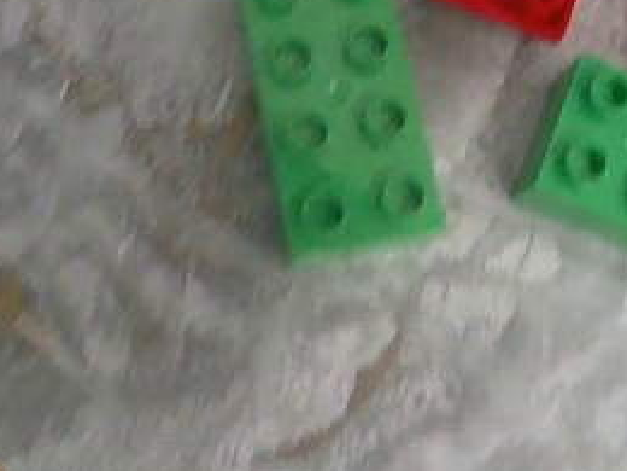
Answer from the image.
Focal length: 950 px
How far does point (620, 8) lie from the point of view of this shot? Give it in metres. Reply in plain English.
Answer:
Point (620, 8) has a depth from the camera of 0.219 metres.
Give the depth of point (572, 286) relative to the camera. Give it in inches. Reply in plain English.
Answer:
Seen from the camera, point (572, 286) lies at a depth of 8.2 inches.
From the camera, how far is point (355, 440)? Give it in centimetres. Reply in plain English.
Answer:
In camera coordinates, point (355, 440) has a depth of 20.0 centimetres.
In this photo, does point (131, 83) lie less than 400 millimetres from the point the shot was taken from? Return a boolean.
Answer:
True
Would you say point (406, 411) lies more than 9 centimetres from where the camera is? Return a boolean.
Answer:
True
